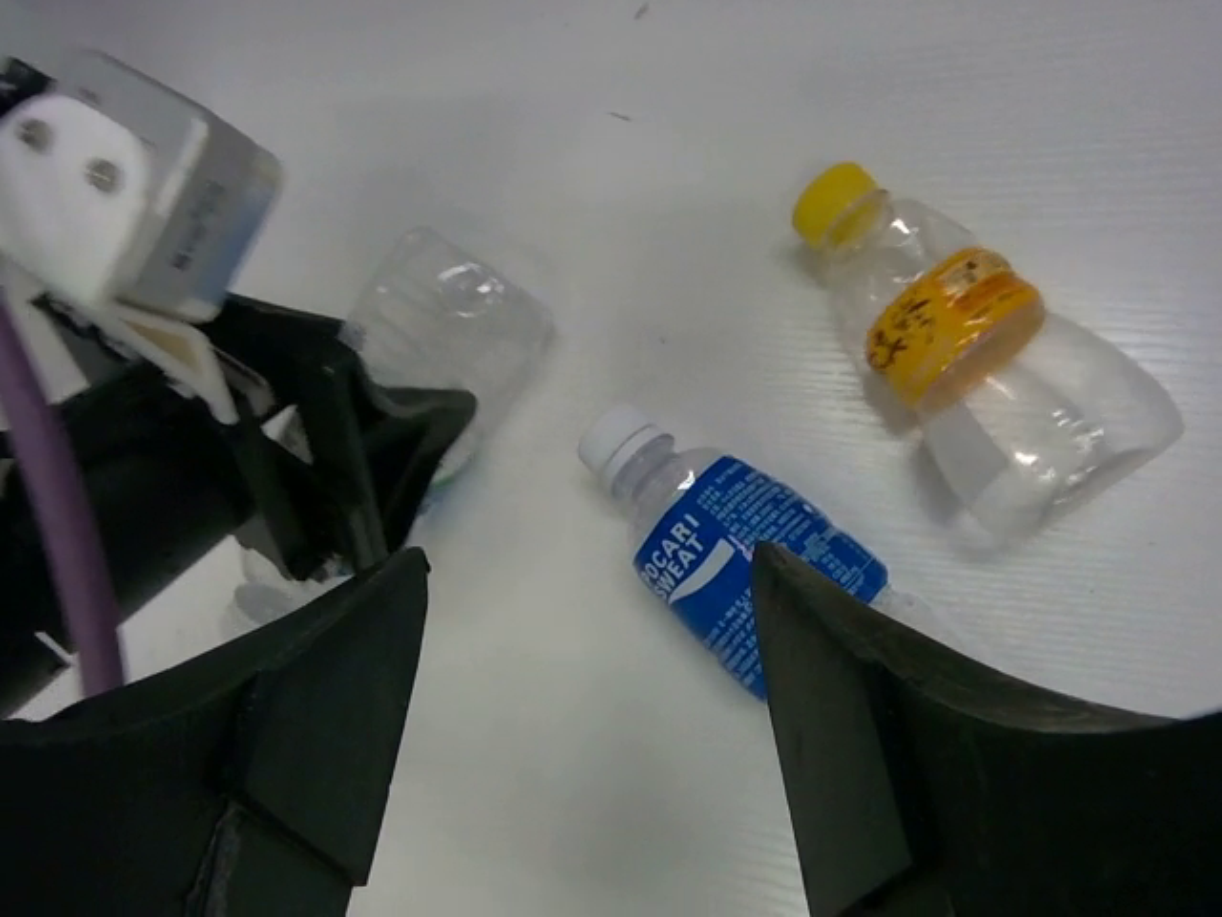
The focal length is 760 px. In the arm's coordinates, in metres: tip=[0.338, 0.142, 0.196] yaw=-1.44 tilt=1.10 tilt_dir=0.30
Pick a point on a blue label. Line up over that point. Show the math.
Blue label: at (694, 558)
Spot straight below the gripper: (700, 584)
Error right in the picture: about -0.002 m
Error up in the picture: about 0.009 m
Picture right, in the arm's axes = (cos(yaw), sin(yaw)) = (cos(-1.44), sin(-1.44)) = (0.130, -0.991)
Picture up, in the arm's axes = (-sin(yaw), cos(yaw)) = (0.991, 0.130)
Move = error right * picture right + error up * picture up = -0.002 * (0.130, -0.991) + 0.009 * (0.991, 0.130) = (0.009, 0.003) m
Goal = tip + move = (0.338, 0.142) + (0.009, 0.003) = (0.347, 0.145) m
Distance to move = sqrt(0.009^2 + 0.003^2) = 0.009 m
Lined up already (within 0.02 m)? 0.009 < 0.02, so yes
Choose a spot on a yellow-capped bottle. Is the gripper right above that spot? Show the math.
Yellow-capped bottle: at (1037, 415)
Spot straight below the gripper: (700, 584)
Error right in the picture: about 0.111 m
Error up in the picture: about 0.053 m
Picture right, in the arm's axes = (cos(yaw), sin(yaw)) = (cos(-1.44), sin(-1.44)) = (0.130, -0.991)
Picture up, in the arm's axes = (-sin(yaw), cos(yaw)) = (0.991, 0.130)
Move = error right * picture right + error up * picture up = 0.111 * (0.130, -0.991) + 0.053 * (0.991, 0.130) = (0.067, -0.103) m
Goal = tip + move = (0.338, 0.142) + (0.067, -0.103) = (0.405, 0.039) m
Distance to move = sqrt(0.067^2 + (-0.103)^2) = 0.123 m
Lined up (within 0.02 m)? 0.123 >= 0.02, so no
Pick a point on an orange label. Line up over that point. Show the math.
Orange label: at (969, 314)
Spot straight below the gripper: (700, 584)
Error right in the picture: about 0.091 m
Error up in the picture: about 0.084 m
Picture right, in the arm's axes = (cos(yaw), sin(yaw)) = (cos(-1.44), sin(-1.44)) = (0.130, -0.991)
Picture up, in the arm's axes = (-sin(yaw), cos(yaw)) = (0.991, 0.130)
Move = error right * picture right + error up * picture up = 0.091 * (0.130, -0.991) + 0.084 * (0.991, 0.130) = (0.095, -0.079) m
Goal = tip + move = (0.338, 0.142) + (0.095, -0.079) = (0.433, 0.063) m
Distance to move = sqrt(0.095^2 + (-0.079)^2) = 0.124 m
Lined up already (within 0.02 m)? 0.124 >= 0.02, so no
